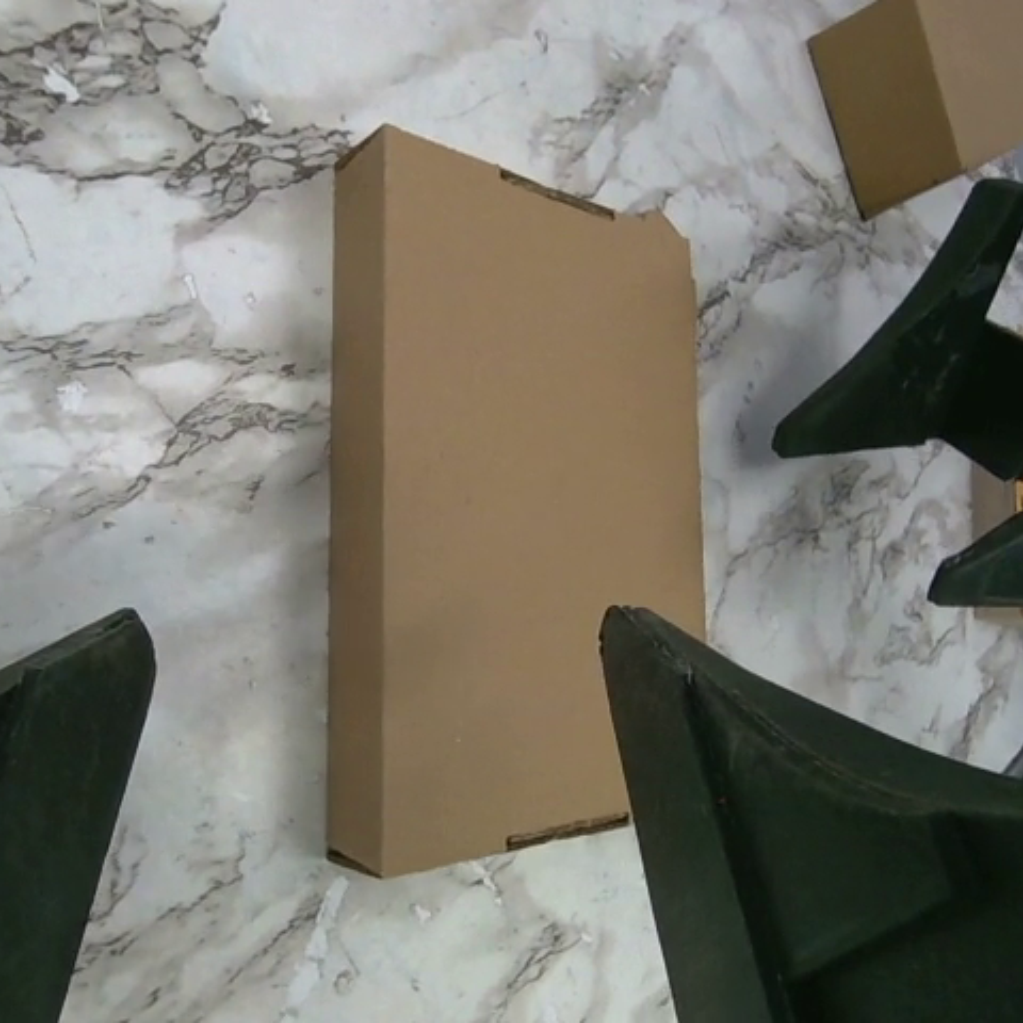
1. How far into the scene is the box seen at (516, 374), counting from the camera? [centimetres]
Measured from the camera, the box seen at (516, 374) is 25 cm away.
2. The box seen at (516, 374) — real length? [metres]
The estimated length of the box seen at (516, 374) is 0.20 m.
